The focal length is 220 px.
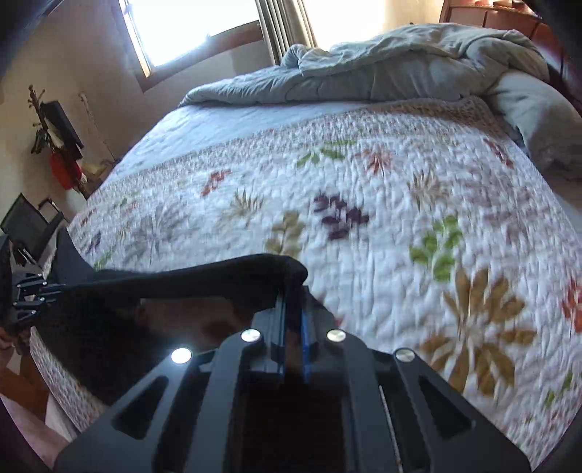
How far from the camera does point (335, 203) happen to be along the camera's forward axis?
300 millimetres

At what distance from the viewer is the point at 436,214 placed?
24.1 cm

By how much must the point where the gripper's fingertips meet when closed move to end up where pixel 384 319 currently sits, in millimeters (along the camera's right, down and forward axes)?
(83, 37, 55)

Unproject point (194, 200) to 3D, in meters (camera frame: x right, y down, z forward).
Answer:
(-0.196, -0.078, 0.410)

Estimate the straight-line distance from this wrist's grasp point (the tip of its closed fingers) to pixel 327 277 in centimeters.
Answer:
10.6

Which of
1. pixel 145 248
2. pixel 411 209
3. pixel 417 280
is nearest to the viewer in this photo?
pixel 417 280

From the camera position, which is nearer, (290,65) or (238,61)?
(290,65)

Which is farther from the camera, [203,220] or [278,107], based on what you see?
[278,107]

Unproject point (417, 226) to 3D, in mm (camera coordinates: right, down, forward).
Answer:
(149, -16, 238)

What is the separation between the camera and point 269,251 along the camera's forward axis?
273 mm

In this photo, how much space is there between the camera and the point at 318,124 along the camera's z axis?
1.642 ft

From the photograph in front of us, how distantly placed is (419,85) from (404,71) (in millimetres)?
57

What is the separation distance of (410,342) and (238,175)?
412mm

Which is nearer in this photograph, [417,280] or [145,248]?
[417,280]

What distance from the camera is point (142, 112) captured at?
5.538 ft

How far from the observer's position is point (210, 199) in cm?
39.4

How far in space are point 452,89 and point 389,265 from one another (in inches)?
19.07

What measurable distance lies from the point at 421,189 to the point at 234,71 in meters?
1.983

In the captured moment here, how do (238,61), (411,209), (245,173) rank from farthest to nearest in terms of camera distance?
(238,61) > (245,173) > (411,209)

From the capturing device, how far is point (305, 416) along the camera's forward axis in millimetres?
139

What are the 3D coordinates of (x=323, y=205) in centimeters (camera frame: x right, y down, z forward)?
(4.1, -4.8, 30.4)

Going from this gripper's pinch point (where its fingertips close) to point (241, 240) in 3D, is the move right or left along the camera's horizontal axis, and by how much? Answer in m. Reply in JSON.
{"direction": "left", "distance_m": 0.070}

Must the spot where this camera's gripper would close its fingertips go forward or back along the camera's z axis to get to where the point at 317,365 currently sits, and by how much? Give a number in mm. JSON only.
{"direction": "back", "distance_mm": 58}

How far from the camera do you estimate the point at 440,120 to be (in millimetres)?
387

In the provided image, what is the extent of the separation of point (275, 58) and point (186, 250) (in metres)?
1.721

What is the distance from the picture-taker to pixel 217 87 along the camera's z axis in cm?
96.9

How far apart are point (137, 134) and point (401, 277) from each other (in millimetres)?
2780
